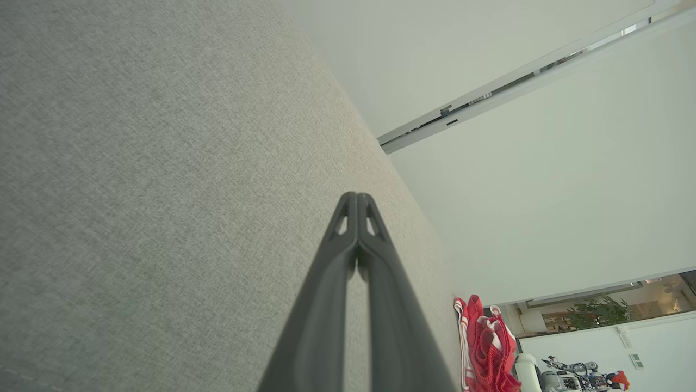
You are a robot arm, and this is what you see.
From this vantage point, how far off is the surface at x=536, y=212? 97.7 centimetres
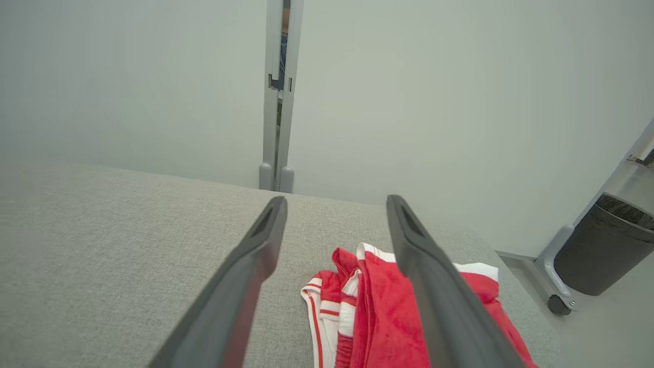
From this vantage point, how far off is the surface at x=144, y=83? 67.9 centimetres
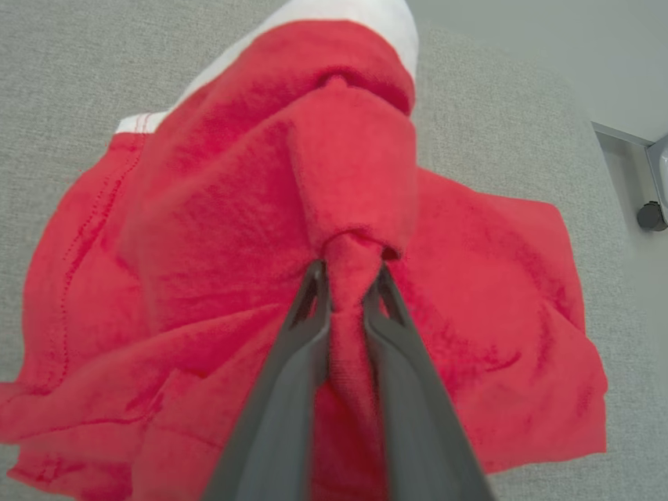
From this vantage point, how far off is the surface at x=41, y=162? 20.3 centimetres
